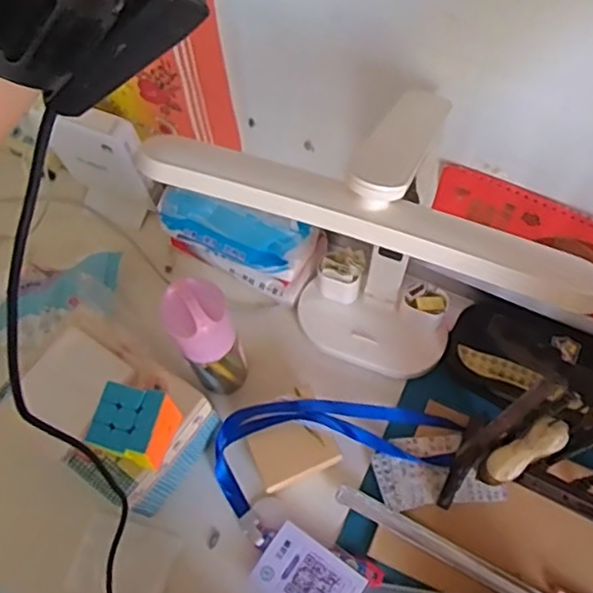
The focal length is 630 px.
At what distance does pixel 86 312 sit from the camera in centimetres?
62.5

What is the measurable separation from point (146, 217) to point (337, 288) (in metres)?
0.26

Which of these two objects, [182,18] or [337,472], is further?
[337,472]

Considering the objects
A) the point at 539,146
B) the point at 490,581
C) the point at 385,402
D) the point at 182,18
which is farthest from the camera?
the point at 385,402

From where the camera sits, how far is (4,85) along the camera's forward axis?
19.2 cm

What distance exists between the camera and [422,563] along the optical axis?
0.63 meters

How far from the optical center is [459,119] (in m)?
0.50

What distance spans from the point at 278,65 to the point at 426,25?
147mm

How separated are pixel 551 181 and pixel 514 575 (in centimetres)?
38.3

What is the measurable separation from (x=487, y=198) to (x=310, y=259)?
21.8 cm

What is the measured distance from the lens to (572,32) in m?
0.40

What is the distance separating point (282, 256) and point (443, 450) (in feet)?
0.89

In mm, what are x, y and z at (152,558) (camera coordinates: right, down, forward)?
(-145, 263, 634)

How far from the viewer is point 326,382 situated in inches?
27.72

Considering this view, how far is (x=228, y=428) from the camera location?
64.5 cm

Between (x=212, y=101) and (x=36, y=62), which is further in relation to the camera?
(x=212, y=101)

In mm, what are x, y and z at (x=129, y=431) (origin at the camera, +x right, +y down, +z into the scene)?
(-138, 112, 521)

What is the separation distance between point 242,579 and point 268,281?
1.010 ft

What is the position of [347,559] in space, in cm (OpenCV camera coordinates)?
(5.0, 25.8, 61.5)

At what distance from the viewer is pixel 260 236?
2.283 feet

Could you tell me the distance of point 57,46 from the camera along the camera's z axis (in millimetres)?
188

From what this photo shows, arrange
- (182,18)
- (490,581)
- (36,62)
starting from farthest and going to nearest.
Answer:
(490,581) → (182,18) → (36,62)

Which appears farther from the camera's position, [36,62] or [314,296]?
[314,296]
